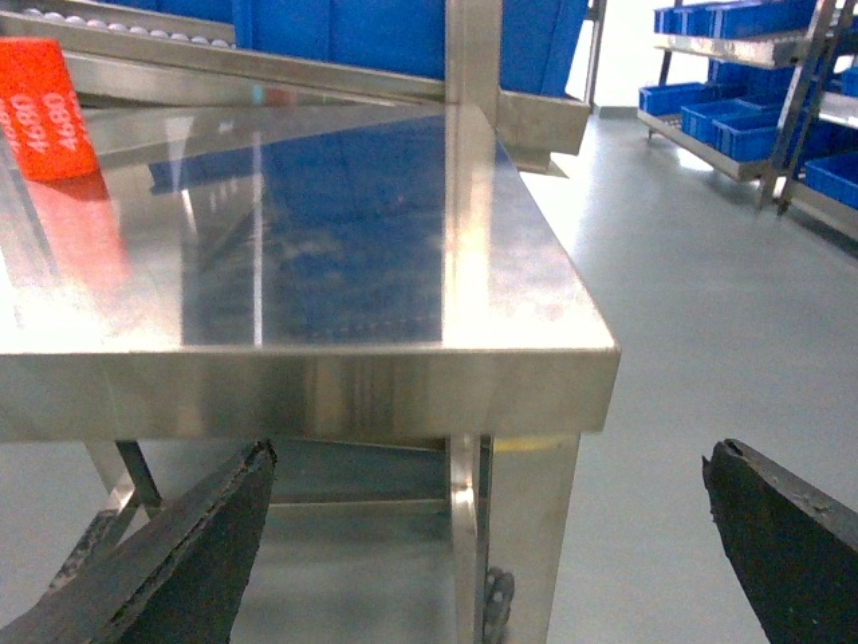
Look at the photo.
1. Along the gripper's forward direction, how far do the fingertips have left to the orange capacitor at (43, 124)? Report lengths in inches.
11.7 inches from the fingertips.
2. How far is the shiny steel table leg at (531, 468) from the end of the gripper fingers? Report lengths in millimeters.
Roughly 146 millimeters.
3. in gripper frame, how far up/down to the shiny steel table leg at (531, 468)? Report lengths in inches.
Shift 4.0 inches down.
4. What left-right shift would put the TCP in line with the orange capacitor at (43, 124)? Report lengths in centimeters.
Best guess: 27.6 centimeters to the left.
